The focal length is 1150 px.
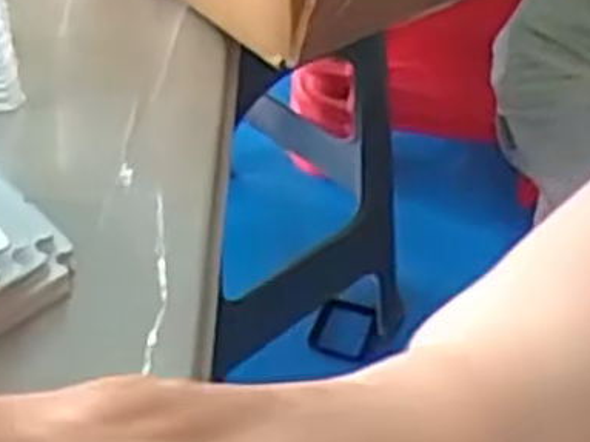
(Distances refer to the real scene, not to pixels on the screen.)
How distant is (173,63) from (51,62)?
0.145 feet

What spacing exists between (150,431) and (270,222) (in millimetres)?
1214

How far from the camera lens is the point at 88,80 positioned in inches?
16.08

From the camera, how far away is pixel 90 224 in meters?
0.362

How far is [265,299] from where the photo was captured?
3.756 feet

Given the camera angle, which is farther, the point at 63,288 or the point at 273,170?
the point at 273,170

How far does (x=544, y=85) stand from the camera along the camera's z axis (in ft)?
3.739

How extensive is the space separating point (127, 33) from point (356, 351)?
0.967 metres

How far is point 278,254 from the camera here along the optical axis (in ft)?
4.531

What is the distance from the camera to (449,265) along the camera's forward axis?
141.5 cm

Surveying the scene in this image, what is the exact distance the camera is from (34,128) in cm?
39.3

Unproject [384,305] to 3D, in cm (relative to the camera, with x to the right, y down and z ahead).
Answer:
(10.1, 9.6, 131.1)

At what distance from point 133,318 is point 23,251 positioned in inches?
2.63

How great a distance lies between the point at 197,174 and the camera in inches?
15.29

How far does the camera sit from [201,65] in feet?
1.401

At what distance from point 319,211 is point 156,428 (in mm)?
1217

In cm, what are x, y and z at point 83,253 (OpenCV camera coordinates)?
(-6.7, 1.0, 36.2)

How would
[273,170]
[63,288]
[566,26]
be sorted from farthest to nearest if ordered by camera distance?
[273,170] → [566,26] → [63,288]

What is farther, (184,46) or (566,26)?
(566,26)

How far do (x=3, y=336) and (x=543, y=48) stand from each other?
91.6 centimetres

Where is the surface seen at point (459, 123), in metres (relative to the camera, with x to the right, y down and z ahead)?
(0.198, -0.117, 1.407)

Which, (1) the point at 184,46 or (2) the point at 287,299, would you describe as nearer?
(1) the point at 184,46

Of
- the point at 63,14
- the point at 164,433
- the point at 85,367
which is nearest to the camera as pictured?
the point at 164,433
